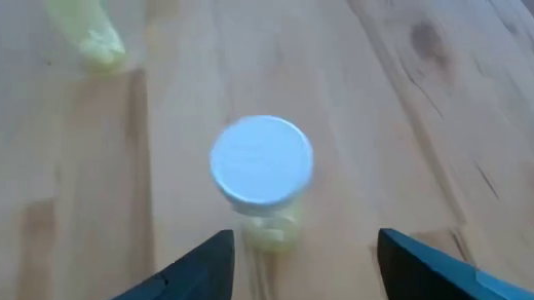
[request] Left of the end effector or right of it, where's the white-capped yellow bottle near <78, 15>?
[reply] Left
[request] vertical offset of the white-capped yellow bottle near <78, 15> from the tool axis in the gripper's own frame, in m?
[reply] Up: 0.076 m
[request] Need depth of the white-capped yellow bottle near <78, 15> from the camera. (Unit: m)
[reply] 0.159 m
